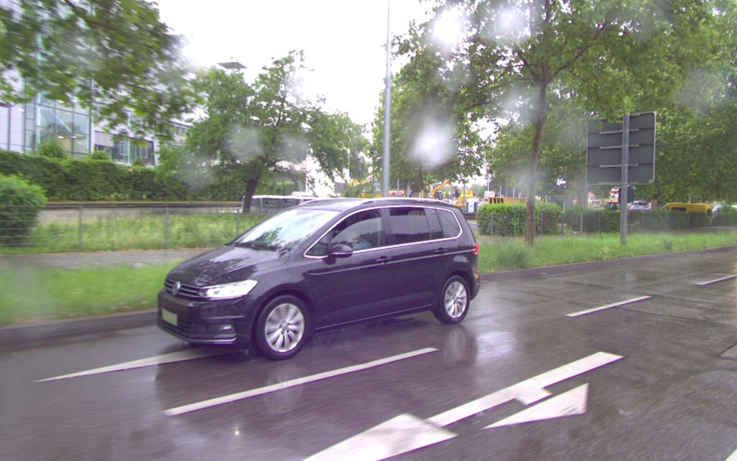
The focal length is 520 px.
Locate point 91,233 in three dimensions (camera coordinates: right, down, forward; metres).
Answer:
(-8.84, 0.08, 16.26)

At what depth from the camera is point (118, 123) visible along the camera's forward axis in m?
11.4

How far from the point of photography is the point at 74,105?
34.6 feet

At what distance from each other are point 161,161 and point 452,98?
60.3 feet

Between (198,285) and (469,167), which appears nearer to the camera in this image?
(198,285)

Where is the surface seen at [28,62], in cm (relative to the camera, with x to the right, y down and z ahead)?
(-497, -236, 730)

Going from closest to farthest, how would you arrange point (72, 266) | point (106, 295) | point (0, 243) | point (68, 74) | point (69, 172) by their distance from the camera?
point (106, 295), point (68, 74), point (72, 266), point (0, 243), point (69, 172)

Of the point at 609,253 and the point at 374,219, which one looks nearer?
the point at 374,219

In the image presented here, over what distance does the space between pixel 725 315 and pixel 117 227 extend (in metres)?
16.6

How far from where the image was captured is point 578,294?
9827 mm

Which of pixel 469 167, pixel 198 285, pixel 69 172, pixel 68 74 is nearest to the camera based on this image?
pixel 198 285

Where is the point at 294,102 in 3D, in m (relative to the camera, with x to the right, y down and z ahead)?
(-3.66, -6.15, 25.57)

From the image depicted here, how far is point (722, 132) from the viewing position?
3014 cm

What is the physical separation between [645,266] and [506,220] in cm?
1419

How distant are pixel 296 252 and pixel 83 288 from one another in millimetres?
4075

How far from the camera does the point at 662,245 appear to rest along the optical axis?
1960 cm

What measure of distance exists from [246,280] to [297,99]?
22423 mm

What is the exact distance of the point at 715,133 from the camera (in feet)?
106

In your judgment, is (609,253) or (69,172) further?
(69,172)

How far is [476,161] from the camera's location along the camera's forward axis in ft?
135

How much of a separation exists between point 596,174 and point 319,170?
12.4 metres

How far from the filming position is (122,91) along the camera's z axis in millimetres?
9989

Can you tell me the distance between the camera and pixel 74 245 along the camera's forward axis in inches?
584
